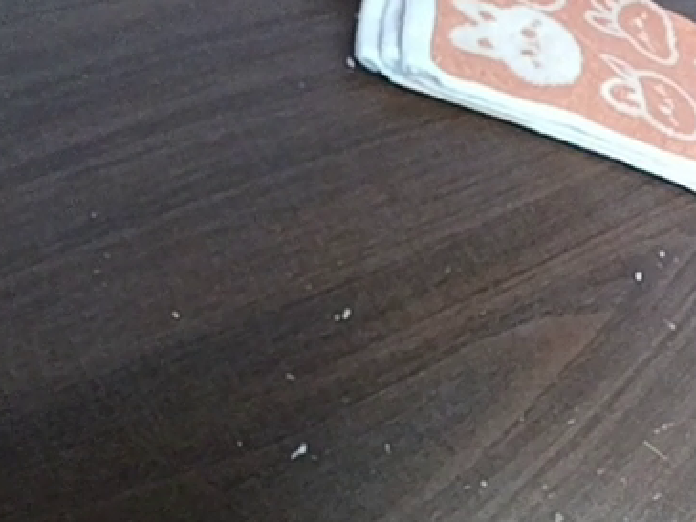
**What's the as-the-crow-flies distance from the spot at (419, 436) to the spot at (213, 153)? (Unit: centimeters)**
Approximately 12.0 cm.

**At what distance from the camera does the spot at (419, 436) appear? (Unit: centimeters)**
Approximately 19.7 cm.

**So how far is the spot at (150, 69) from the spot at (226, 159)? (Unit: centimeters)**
Approximately 5.1 cm.

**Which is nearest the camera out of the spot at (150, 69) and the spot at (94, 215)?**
The spot at (94, 215).

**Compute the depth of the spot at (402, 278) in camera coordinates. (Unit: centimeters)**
Approximately 22.1 cm.

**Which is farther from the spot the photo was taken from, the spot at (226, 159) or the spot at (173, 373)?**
The spot at (226, 159).

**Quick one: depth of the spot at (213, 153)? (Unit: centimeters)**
Approximately 22.4 cm.

